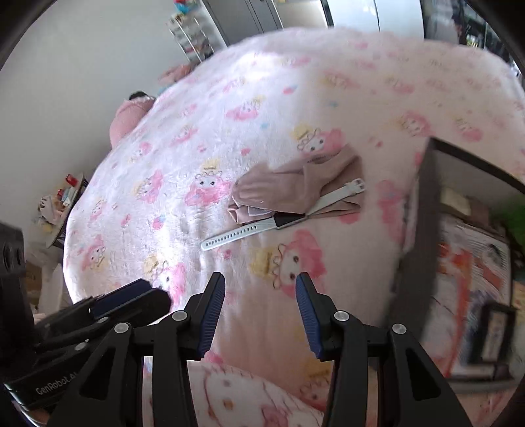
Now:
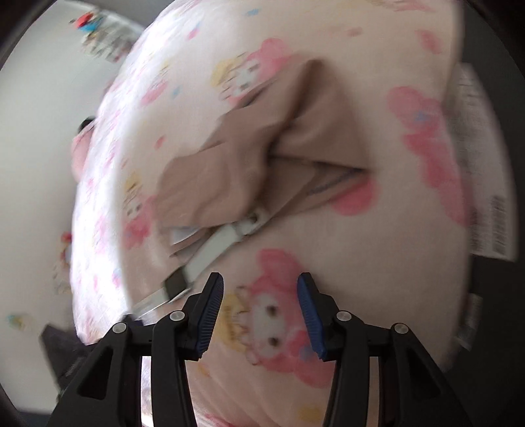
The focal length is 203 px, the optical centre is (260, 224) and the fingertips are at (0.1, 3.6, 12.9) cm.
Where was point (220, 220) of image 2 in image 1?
[287, 211]
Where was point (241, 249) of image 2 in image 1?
[289, 227]
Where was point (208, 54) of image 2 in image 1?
[296, 114]
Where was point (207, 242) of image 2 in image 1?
[268, 219]
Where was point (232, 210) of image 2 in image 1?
[297, 209]
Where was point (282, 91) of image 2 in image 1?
[337, 164]
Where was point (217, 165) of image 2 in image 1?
[288, 184]
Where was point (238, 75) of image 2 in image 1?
[311, 140]
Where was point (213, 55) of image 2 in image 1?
[299, 117]
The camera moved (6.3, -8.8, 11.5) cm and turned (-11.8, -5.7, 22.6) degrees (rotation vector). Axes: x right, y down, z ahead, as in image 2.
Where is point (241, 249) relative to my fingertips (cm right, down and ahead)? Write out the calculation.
Same point in image 1: (289, 227)
Lens distortion: small
Without the rotation = (289, 227) rotated by (11.8, 5.7, -22.6) degrees = (301, 169)
Disparity in y = 169 - 249 = -80 px
Pixels from centre = 169 - 224 = -55 px
Depth = (focal length × move down - pixels from centre × move ahead) / disparity = (203 × (-8.8) - (-55) × 11.5) / (-80) = (-1786.4 - (-632.5)) / (-80) = -1153.9 / (-80) = 14.4 cm
Right of the camera = (x - centre x) × depth / focal length = (241 - 260) × 14.4 / 203 = -1.3 cm
Down from the camera = (y - centre y) × depth / focal length = (249 - 224) × 14.4 / 203 = 1.8 cm
From the fingertips = (right, down, depth) - fingertips = (-1.3, 1.8, 14.4) - (0.1, 3.6, 12.9) = (-1.4, -1.8, 1.5) cm
Would closing now pinch that exact spot? no
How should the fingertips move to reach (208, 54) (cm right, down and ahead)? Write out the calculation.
Same point in image 1: (296, 114)
Lens distortion: too large to triangulate
Depth ≈ 17.4 cm
Right of the camera ≈ -6.2 cm
Down from the camera ≈ -20.5 cm
From the fingertips = (right, down, depth) - fingertips = (-6.2, -20.5, 17.4) - (0.1, 3.6, 12.9) = (-6.3, -24.1, 4.5) cm
Would closing now pinch that exact spot? no
